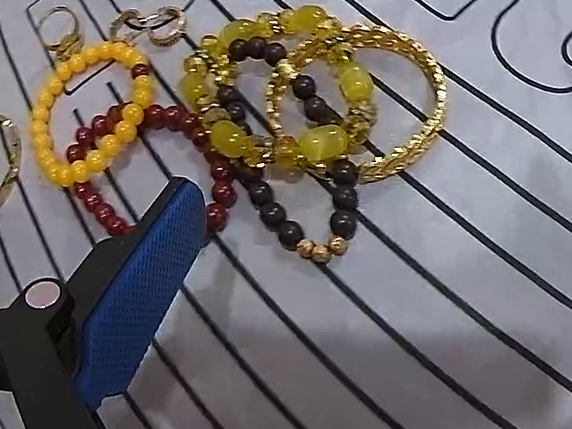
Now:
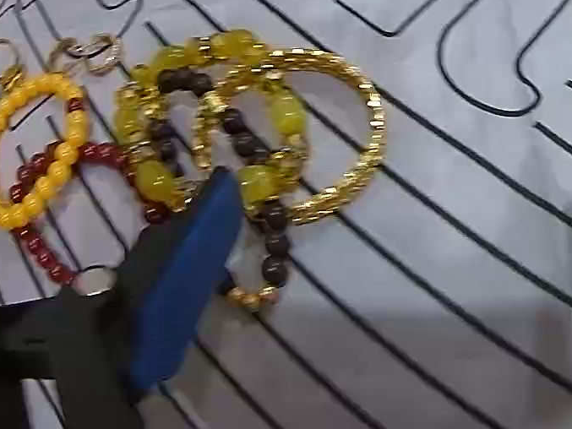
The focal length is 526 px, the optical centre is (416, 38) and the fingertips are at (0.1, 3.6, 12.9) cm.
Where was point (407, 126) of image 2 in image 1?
[465, 98]
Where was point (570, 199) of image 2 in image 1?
out of view
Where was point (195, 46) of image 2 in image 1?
[265, 20]
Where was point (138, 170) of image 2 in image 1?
[211, 128]
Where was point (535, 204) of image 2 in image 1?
out of view
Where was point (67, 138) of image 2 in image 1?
[133, 100]
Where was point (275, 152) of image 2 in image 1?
[344, 116]
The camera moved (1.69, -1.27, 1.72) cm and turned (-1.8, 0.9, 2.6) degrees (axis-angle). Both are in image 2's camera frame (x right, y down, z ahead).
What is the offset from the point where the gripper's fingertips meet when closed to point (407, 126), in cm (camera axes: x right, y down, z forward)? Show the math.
In image 1: (465, 98)
Lens distortion: small
Corrected for the turn = (465, 98) rotated by (1.8, -0.9, -2.6) degrees = (459, 79)
Parallax in x = 459 - 407 = 52 px
Pixels from centre = 459 - 416 = 43 px
Depth = (focal length × move right - pixels from centre × move ahead) / parallax = (526 × 1.69 - 43 × 1.72) / 52 = (888.94 - 73.96) / 52 = 814.98 / 52 = 15.7 cm
Right of the camera = (x - centre x) × depth / focal length = (407 - 416) × 15.7 / 526 = -0.3 cm
Down from the camera = (y - centre y) × depth / focal length = (126 - 38) × 15.7 / 526 = 2.6 cm
From the fingertips = (right, down, depth) - fingertips = (-0.3, 2.6, 15.7) - (0.1, 3.6, 12.9) = (-0.4, -1.0, 2.8) cm
Between the fingers? no
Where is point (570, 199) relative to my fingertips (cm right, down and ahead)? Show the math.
In image 1: out of view, so can't triangulate
Estimated depth ≈ 13.5 cm
Right of the camera ≈ 4.2 cm
Down from the camera ≈ 4.4 cm
From the fingertips = (right, down, depth) - fingertips = (4.2, 4.4, 13.5) - (0.1, 3.6, 12.9) = (4.1, 0.8, 0.6) cm
Between the fingers? maybe
